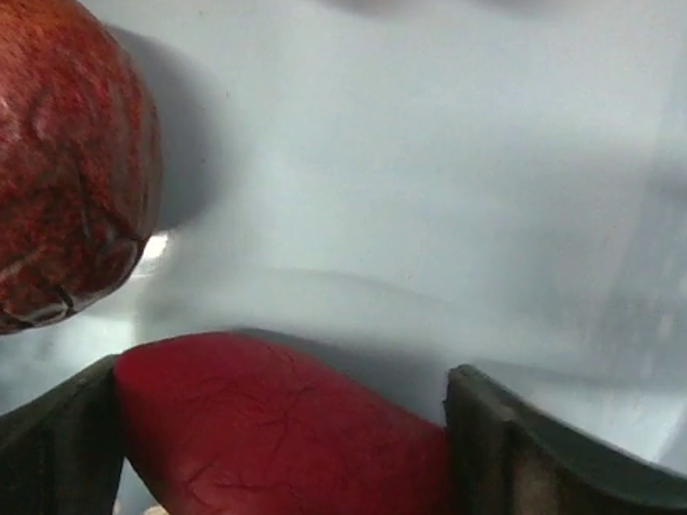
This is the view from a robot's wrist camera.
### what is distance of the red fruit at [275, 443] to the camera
11 cm

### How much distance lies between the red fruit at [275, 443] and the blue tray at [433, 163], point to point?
7 cm

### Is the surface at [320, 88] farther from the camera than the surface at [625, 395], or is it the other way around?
the surface at [625, 395]

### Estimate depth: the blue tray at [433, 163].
13 cm

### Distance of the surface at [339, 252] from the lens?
14 cm

